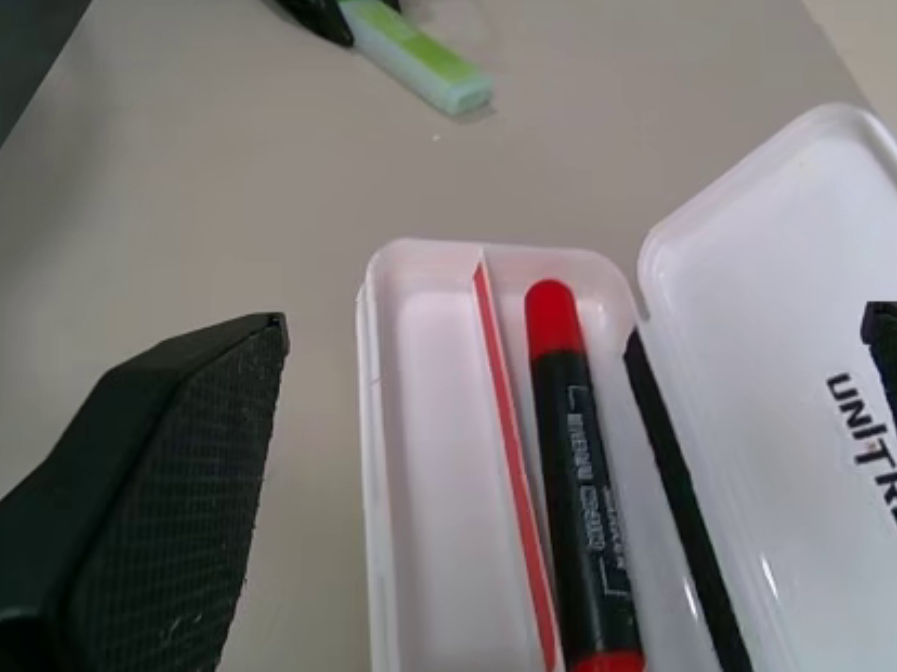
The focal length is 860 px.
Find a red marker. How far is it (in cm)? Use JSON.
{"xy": [596, 612], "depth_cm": 19.5}
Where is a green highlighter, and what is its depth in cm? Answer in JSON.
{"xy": [388, 40], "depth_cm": 36.5}
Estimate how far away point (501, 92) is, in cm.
38.4
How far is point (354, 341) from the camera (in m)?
0.266
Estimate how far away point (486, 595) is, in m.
0.219
